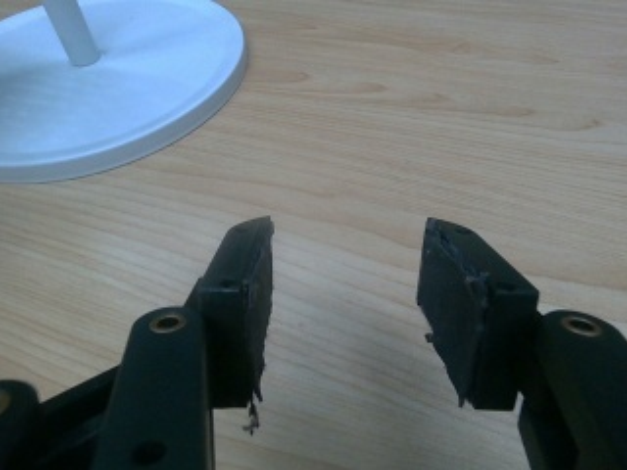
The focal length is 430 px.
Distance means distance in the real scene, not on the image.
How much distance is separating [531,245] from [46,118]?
26.5 centimetres

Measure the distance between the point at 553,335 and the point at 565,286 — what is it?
0.402ft

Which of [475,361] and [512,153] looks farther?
[512,153]

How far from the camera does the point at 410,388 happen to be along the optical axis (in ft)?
0.491

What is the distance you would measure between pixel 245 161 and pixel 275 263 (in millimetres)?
68

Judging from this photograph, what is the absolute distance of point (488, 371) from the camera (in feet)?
0.254

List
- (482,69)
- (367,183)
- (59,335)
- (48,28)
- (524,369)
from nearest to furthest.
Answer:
(524,369) → (59,335) → (367,183) → (482,69) → (48,28)

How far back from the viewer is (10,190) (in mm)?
219

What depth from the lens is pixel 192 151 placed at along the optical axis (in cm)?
23.2

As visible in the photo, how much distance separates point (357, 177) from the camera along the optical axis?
0.215 metres

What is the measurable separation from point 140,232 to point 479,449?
16.4 centimetres

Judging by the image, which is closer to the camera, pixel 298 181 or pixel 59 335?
pixel 59 335

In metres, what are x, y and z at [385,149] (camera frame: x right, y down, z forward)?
(0.038, -0.045, 0.226)

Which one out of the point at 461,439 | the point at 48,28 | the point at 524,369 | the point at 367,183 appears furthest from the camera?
the point at 48,28

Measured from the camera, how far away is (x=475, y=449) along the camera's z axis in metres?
0.137

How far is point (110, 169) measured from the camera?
0.226m

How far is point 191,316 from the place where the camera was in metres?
0.073

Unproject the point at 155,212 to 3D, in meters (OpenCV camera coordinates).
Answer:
(-0.077, -0.011, 0.205)

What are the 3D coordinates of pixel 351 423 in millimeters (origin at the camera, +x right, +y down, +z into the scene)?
(13, 64, 143)

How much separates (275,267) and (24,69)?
233 millimetres

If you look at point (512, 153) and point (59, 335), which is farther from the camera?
point (512, 153)

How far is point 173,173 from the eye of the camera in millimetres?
222

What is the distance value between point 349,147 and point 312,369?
12.2 centimetres
